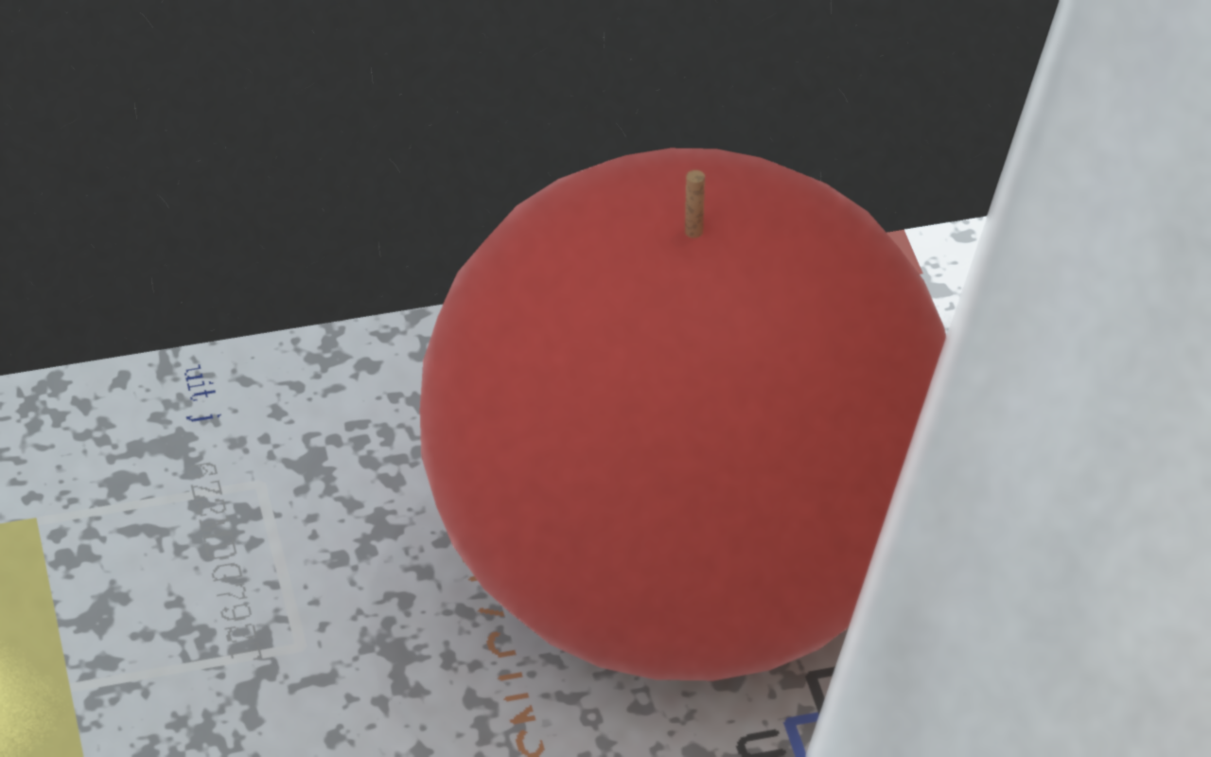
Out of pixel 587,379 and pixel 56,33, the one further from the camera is pixel 56,33.
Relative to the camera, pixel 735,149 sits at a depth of 112.7 cm.
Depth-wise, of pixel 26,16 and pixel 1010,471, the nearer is pixel 1010,471.
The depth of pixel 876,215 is 115.8 cm.
